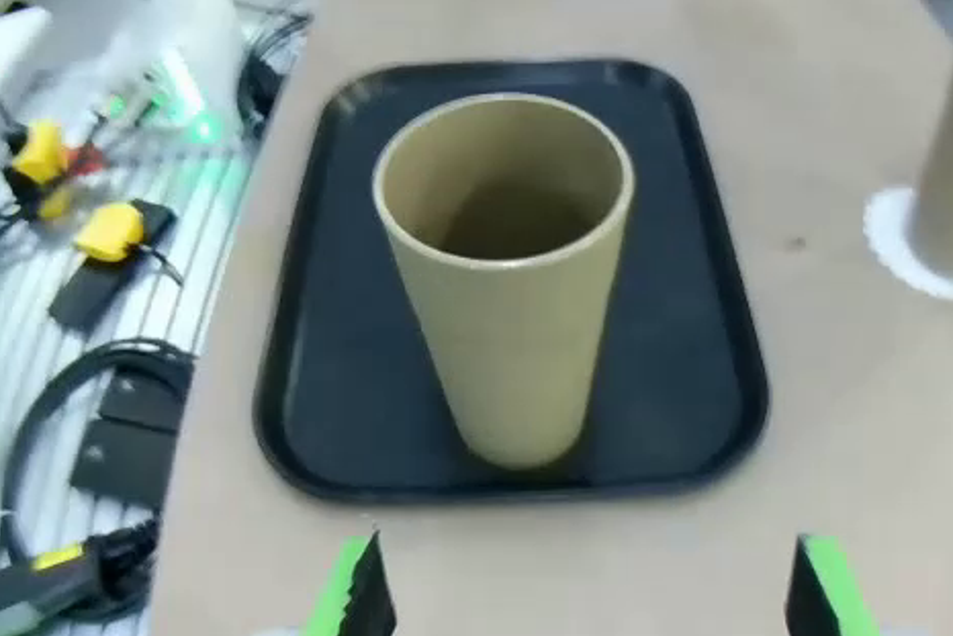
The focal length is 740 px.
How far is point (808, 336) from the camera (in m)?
0.41
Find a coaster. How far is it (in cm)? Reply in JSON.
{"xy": [888, 209], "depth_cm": 46.8}
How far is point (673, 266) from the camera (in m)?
0.43
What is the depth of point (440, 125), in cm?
26.4
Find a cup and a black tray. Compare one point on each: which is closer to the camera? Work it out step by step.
Cup: pixel (502, 191), depth ≈ 29.7 cm
Black tray: pixel (352, 420), depth ≈ 36.8 cm
Comparison: 29.7 < 36.8
Answer: cup
